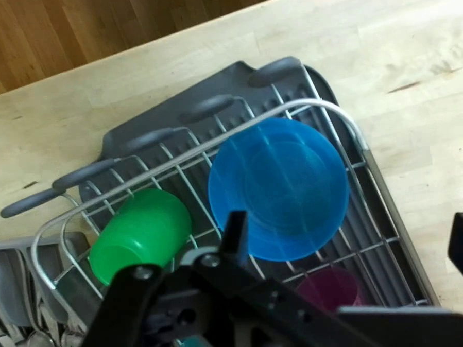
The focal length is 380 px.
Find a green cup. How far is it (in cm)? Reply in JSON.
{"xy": [143, 236], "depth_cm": 33.1}
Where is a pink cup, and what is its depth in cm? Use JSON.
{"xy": [327, 289], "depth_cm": 40.9}
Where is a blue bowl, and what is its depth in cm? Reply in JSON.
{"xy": [276, 174], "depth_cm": 36.7}
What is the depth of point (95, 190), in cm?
39.9
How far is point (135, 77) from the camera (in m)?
0.402
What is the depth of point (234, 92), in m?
0.363
